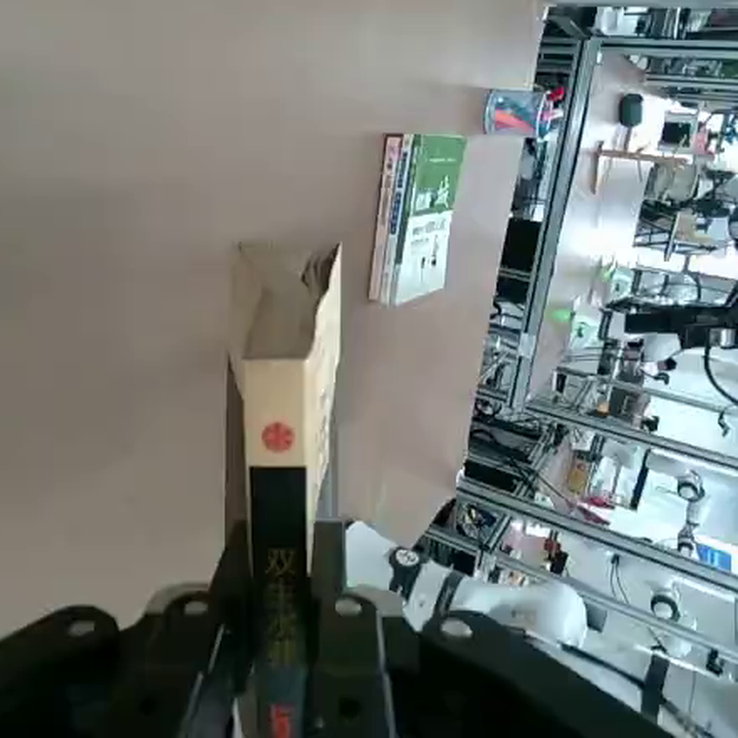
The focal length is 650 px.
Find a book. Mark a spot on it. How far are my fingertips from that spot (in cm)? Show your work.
Where the fingertips would meet: at (290, 556), depth ~ 15.6 cm
Book: at (431, 158), depth ~ 91.0 cm
Forward = object depth - fingertip depth = 91.0 - 15.6 = 75.4 cm
Right of the fingertips ~ 15.8 cm
Down from the fingertips ~ -31.1 cm
Total distance = sqrt(forward**2 + right**2 + down**2) = sqrt(75.4**2 + 15.8**2 + (-31.1)**2) = 83.1 cm
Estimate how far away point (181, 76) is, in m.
0.53
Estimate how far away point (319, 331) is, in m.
0.13
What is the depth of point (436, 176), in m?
0.94
